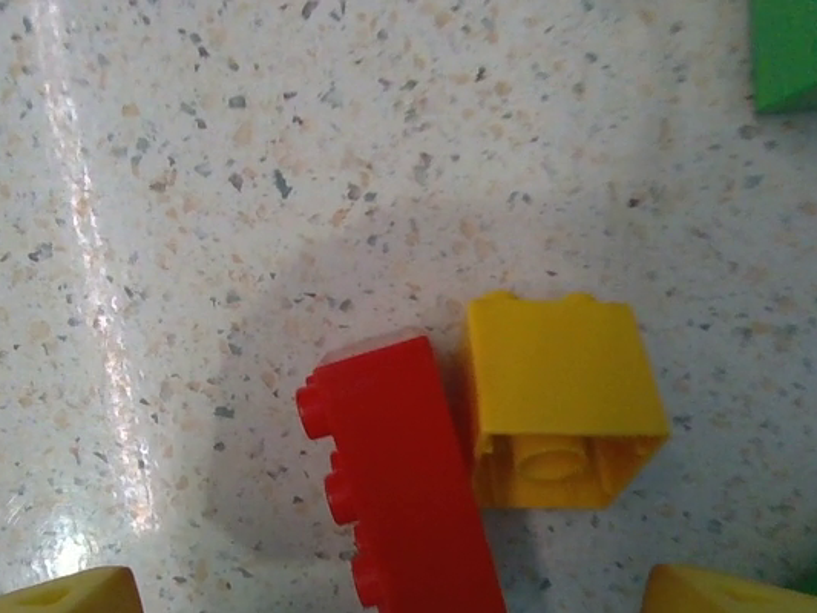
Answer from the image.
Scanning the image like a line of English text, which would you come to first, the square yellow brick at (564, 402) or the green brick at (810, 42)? the square yellow brick
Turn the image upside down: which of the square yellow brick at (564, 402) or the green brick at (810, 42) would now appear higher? the square yellow brick
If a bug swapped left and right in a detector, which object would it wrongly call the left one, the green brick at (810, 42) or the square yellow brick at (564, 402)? the green brick
